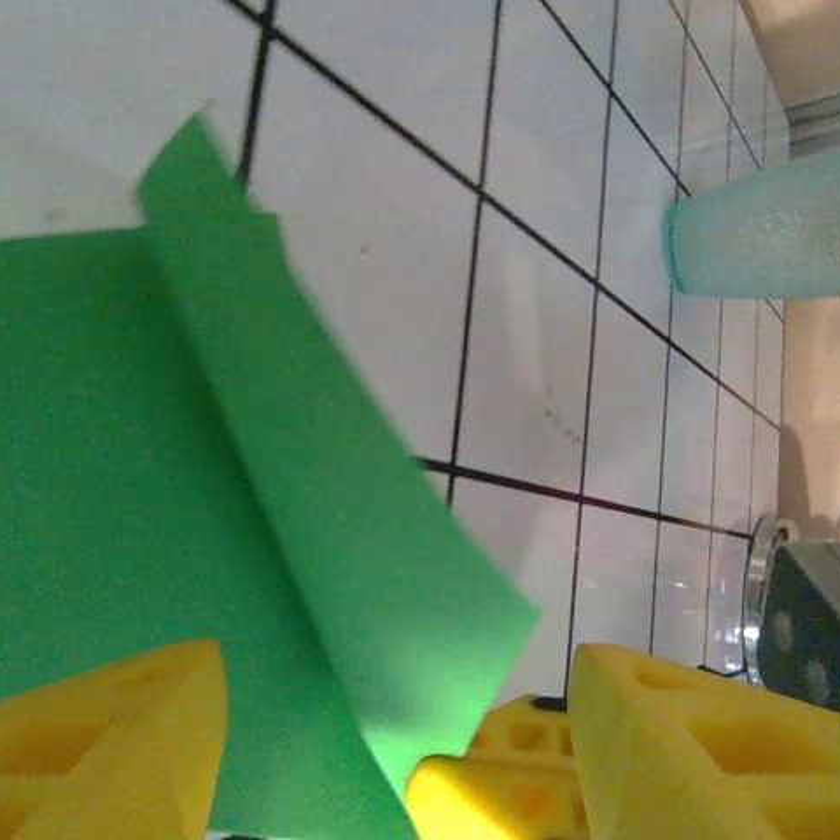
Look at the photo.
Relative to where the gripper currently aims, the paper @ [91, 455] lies 61 mm left and 5 mm up.
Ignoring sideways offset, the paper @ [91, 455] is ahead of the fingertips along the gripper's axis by 53 mm.
